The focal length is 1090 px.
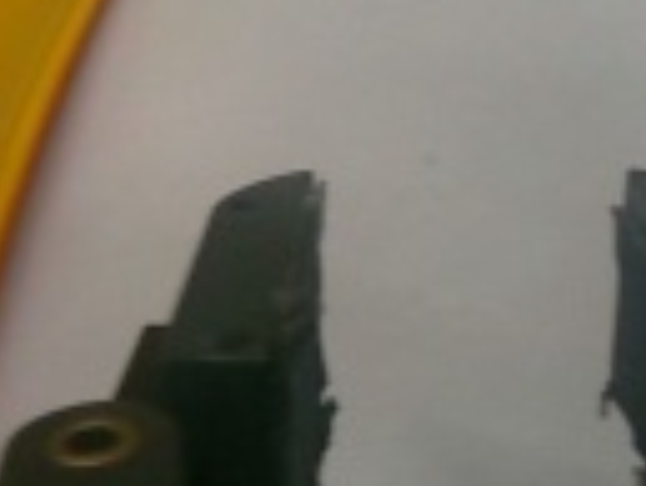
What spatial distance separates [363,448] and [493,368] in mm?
21

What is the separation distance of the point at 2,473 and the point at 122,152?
12.1 cm

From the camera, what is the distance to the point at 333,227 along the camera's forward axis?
0.167 metres

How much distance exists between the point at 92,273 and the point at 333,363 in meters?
0.043

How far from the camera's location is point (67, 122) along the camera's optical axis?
7.50 inches

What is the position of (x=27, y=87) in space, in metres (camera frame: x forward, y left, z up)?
(0.188, 0.050, 0.027)

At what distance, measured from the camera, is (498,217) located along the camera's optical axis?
0.162 metres

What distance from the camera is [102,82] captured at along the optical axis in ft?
0.636

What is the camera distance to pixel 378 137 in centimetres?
17.5

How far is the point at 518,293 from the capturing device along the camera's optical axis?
0.506 feet

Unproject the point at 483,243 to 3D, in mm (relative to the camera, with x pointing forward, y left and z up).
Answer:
(160, -24, 0)

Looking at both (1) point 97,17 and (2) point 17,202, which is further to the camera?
(1) point 97,17

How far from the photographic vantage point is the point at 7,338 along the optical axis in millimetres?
168

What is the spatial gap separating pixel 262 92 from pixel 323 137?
0.015m

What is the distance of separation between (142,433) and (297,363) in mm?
13

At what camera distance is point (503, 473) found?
0.462 ft

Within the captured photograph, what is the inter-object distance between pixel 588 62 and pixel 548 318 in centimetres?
4.7

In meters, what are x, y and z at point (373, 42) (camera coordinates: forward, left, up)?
(0.186, -0.009, 0.034)

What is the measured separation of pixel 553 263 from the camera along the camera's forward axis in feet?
0.511
